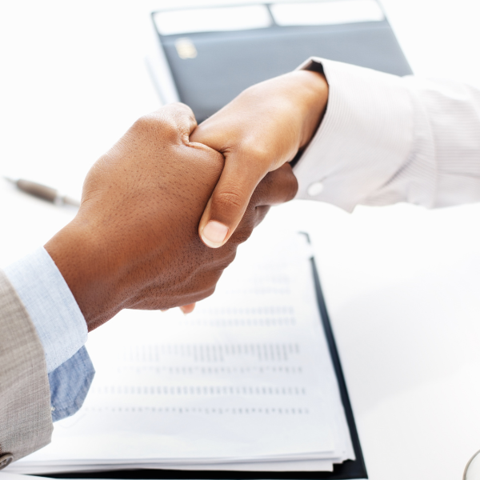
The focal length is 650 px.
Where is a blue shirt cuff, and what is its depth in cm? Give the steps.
Position in the image: (50, 306)
Edge pixels: (27, 255), (70, 357)
Size in the image = sqrt((70 - 27)**2 + (357 - 255)**2) = 111 px
Real size ~ 6.2 cm
Depth = focal length * real size / size in the image = 650 * 6.2 / 111 = 36.3 cm
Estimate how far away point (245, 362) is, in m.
0.444
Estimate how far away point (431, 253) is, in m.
0.512
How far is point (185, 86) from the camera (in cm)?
56.0
